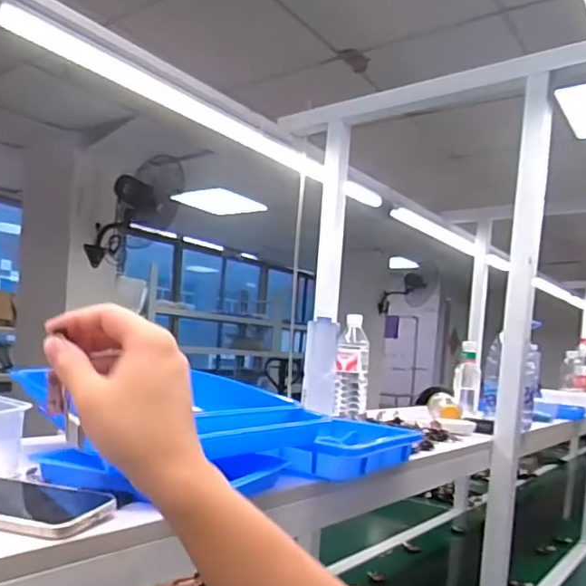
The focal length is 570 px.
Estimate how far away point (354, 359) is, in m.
1.177
